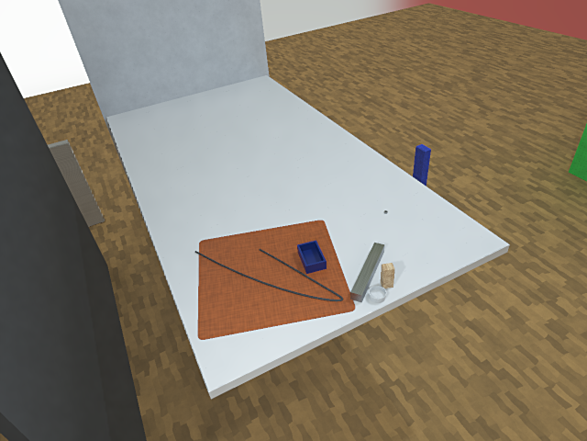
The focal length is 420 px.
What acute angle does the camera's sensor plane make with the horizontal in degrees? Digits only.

51

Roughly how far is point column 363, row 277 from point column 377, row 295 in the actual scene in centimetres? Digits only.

5

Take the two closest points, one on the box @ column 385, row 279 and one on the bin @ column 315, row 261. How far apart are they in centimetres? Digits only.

13

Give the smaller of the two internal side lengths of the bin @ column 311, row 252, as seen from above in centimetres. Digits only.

4

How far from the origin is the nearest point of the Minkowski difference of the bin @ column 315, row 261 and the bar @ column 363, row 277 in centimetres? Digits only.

9

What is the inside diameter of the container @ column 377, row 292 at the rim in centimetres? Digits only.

4

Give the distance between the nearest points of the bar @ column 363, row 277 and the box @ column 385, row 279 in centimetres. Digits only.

2

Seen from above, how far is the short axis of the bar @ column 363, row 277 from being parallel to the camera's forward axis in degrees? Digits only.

64

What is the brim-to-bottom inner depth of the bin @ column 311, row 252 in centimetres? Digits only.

2

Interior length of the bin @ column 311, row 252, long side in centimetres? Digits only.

7

